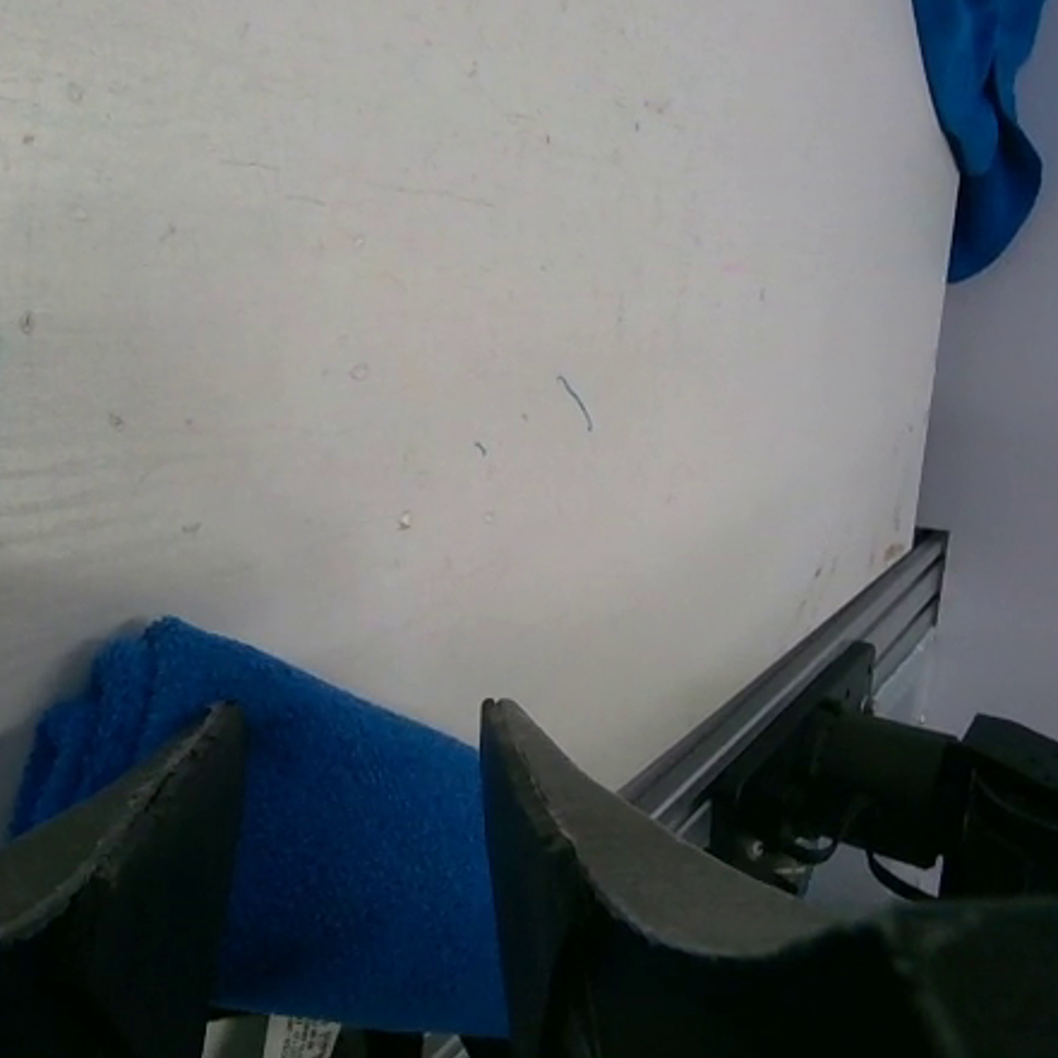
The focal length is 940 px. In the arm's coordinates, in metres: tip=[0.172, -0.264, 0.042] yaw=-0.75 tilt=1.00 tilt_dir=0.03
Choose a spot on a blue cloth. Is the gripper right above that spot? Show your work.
Blue cloth: at (363, 900)
Spot straight below the gripper: (307, 697)
Gap right in the picture ≈ 0.000 m
Gap up in the picture ≈ -0.033 m
Picture right, in the arm's axes = (cos(yaw), sin(yaw)) = (cos(-0.75), sin(-0.75)) = (0.732, -0.682)
Picture up, in the arm's axes = (-sin(yaw), cos(yaw)) = (0.682, 0.732)
Move = gap right × picture right + gap up × picture up = 0.000 × (0.732, -0.682) + (-0.033) × (0.682, 0.732) = (-0.023, -0.024) m
Goal = tip + move = (0.172, -0.264) + (-0.023, -0.024) = (0.149, -0.288) m
Distance to move = √((-0.023)² + (-0.024)²) = 0.033 m
Lined up (within 0.02 m)? 0.033 ≥ 0.02, so no
